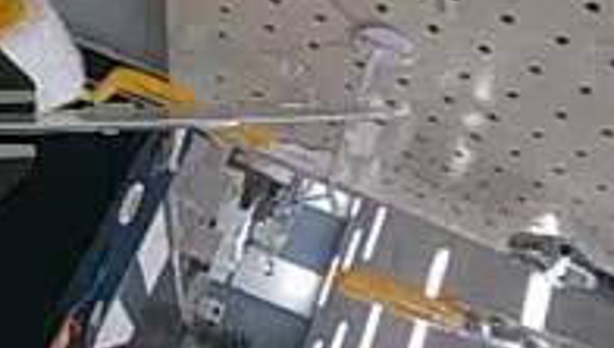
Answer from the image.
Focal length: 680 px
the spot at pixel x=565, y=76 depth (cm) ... 35.1
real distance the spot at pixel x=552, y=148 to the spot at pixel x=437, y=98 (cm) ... 7.8
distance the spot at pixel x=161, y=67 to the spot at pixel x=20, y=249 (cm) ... 114.4
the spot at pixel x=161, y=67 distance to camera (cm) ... 56.4
